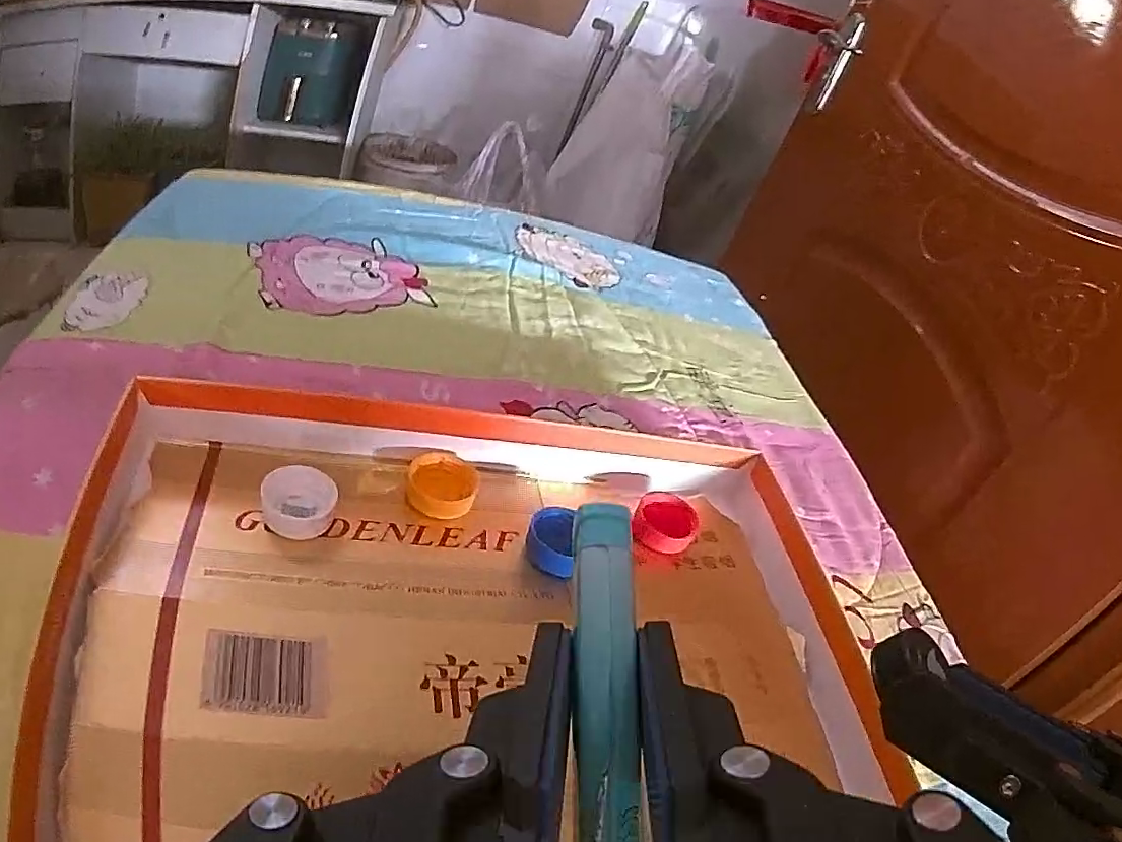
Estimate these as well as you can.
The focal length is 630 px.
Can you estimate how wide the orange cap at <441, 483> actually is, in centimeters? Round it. Close to 3 centimeters.
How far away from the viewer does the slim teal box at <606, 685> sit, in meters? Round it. I'd estimate 0.11 meters.
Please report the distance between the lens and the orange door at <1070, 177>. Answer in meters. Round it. The orange door at <1070, 177> sits about 0.45 meters away.
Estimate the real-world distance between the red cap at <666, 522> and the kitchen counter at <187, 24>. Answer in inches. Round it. I get 63 inches.
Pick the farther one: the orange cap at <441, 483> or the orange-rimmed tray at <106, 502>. The orange cap is further away.
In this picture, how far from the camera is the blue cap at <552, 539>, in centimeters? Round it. That's 25 centimeters.
